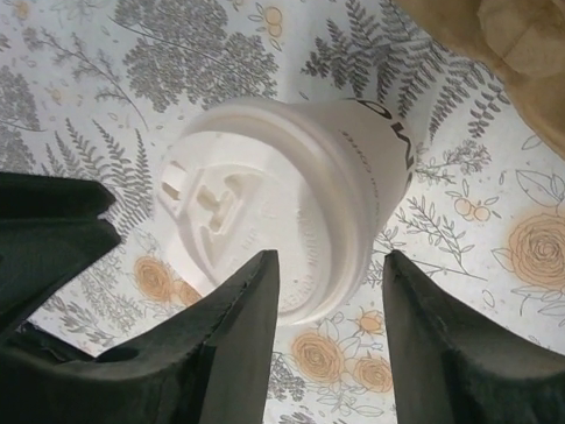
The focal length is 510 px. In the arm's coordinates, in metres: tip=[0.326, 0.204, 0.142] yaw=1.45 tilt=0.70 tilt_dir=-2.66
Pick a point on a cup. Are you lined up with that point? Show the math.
Cup: at (288, 175)
Spot straight below the gripper: (362, 226)
Error right in the picture: about -0.023 m
Error up in the picture: about 0.017 m
Picture right, in the arm's axes = (cos(yaw), sin(yaw)) = (cos(1.45), sin(1.45)) = (0.121, 0.993)
Picture up, in the arm's axes = (-sin(yaw), cos(yaw)) = (-0.993, 0.121)
Move = error right * picture right + error up * picture up = -0.023 * (0.121, 0.993) + 0.017 * (-0.993, 0.121) = (-0.020, -0.021) m
Goal = tip + move = (0.326, 0.204) + (-0.020, -0.021) = (0.306, 0.183) m
Distance to move = sqrt((-0.020)^2 + (-0.021)^2) = 0.029 m
Lined up (within 0.02 m)? 0.029 >= 0.02, so no
